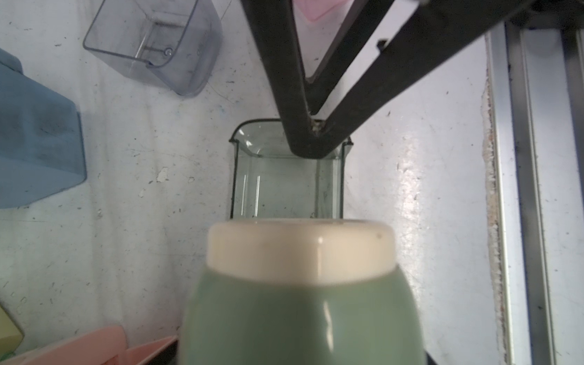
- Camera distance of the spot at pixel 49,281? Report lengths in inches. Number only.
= 5.1
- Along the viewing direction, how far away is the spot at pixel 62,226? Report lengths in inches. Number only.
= 5.3
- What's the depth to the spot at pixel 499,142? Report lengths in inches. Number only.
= 5.0
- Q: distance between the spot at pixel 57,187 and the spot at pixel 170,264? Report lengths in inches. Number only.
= 3.1
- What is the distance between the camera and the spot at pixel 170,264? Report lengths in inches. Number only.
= 5.0
